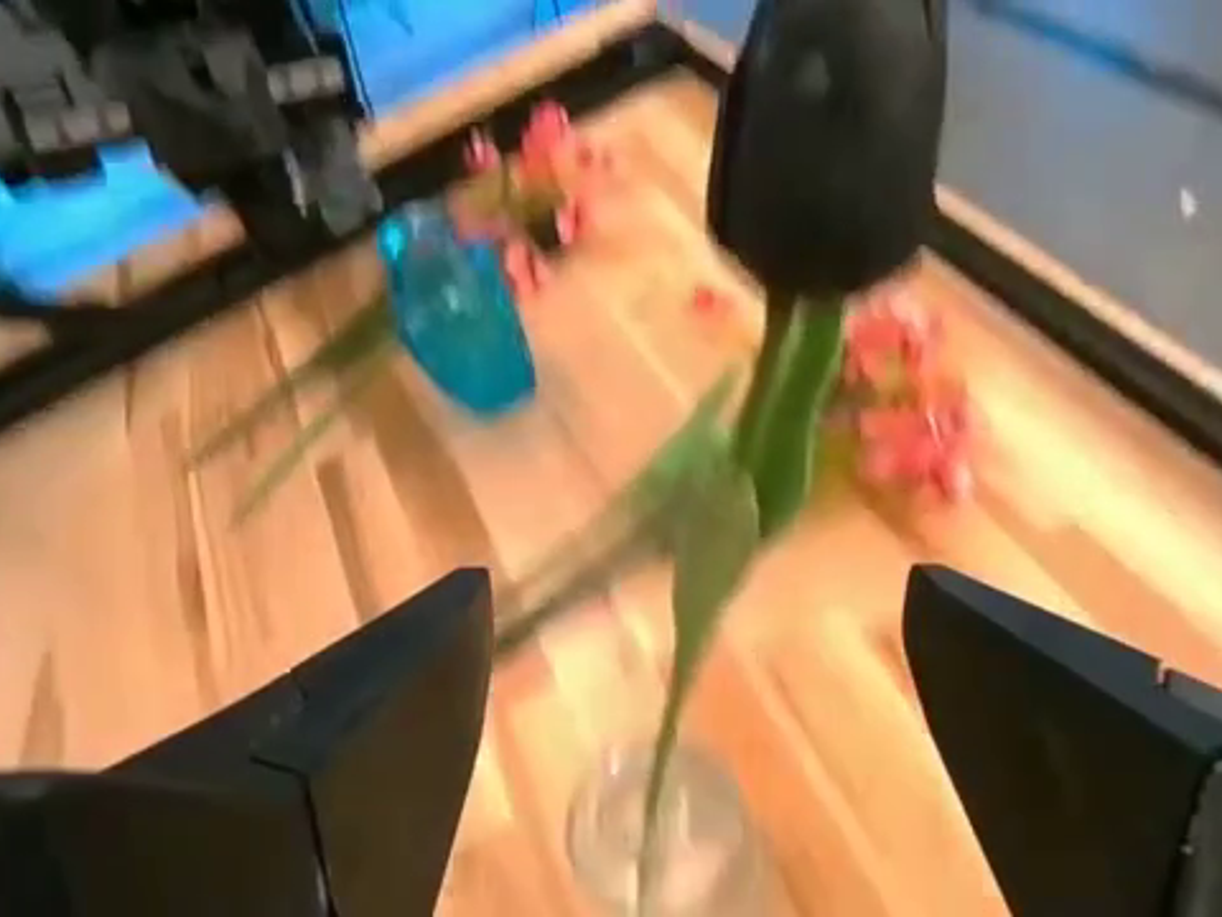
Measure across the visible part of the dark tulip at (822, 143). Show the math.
Real size ~ 3.1 cm
Opposite edges: (716, 132), (934, 155)
Size in pixels = sqrt((934 - 716)**2 + (155 - 132)**2) = 219 px
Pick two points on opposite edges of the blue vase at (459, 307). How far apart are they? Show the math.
Real size ~ 6.5 cm
Opposite edges: (399, 328), (510, 291)
Size in pixels = sqrt((510 - 399)**2 + (328 - 291)**2) = 117 px
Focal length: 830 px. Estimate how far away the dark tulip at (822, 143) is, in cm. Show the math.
Distance = focal length * real size / size in pixels = 830 * 3.1 / 219 = 11.7 cm
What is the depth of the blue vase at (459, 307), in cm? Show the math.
Distance = focal length * real size / size in pixels = 830 * 6.5 / 117 = 46.1 cm
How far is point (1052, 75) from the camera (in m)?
1.953
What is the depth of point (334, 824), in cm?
6.3
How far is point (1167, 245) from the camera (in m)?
1.586
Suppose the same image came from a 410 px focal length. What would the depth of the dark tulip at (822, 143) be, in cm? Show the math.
Distance = focal length * real size / size in pixels = 410 * 3.1 / 219 = 5.8 cm
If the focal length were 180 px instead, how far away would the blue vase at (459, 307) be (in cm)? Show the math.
Distance = focal length * real size / size in pixels = 180 * 6.5 / 117 = 10.0 cm
